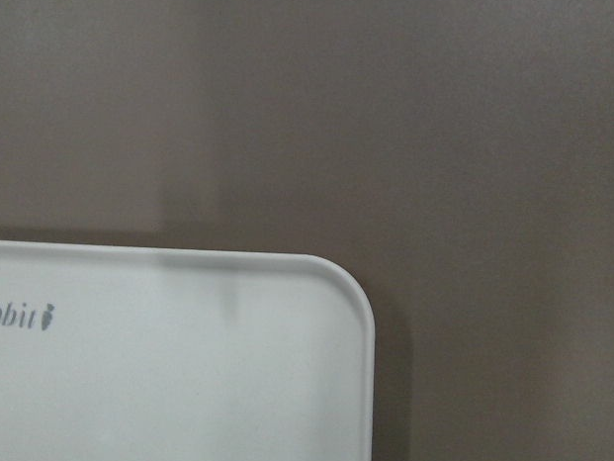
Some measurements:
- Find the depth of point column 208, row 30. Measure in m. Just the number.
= 0.243
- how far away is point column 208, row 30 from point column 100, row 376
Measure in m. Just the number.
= 0.196
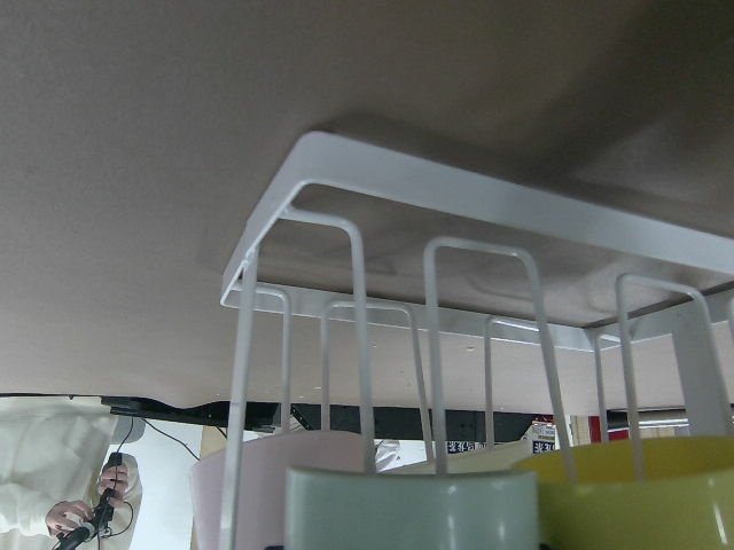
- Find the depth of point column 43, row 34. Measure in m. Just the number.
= 0.107
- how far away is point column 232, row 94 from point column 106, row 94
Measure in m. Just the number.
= 0.030
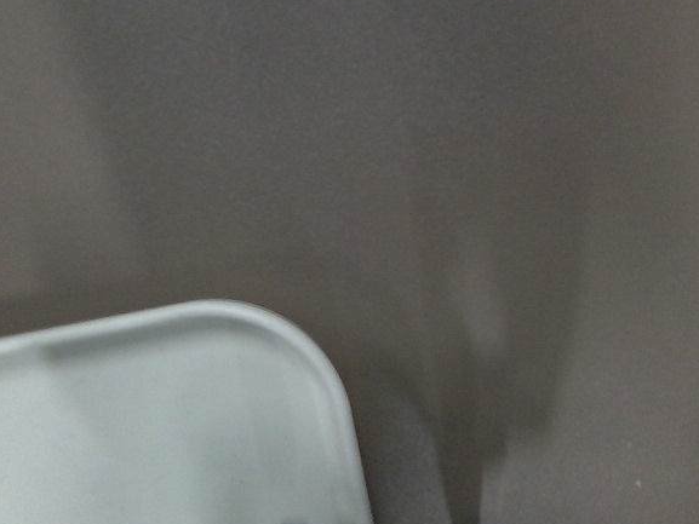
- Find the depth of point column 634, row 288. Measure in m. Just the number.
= 0.152
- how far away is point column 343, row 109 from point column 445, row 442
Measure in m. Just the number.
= 0.096
